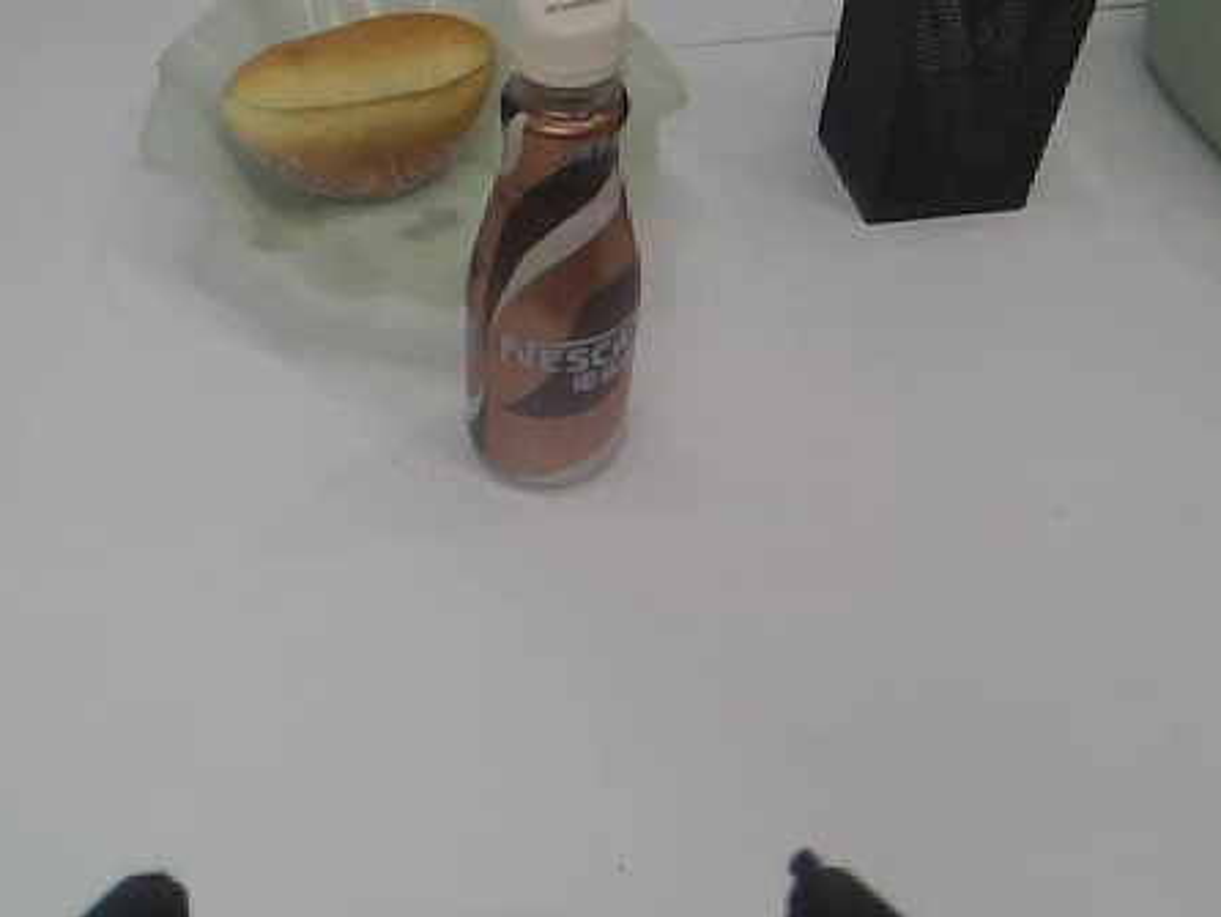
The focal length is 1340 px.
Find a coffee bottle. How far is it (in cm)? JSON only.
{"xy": [554, 299], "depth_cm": 42.0}
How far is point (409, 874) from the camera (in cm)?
38.9
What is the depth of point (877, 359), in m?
0.53
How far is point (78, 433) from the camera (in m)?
0.51
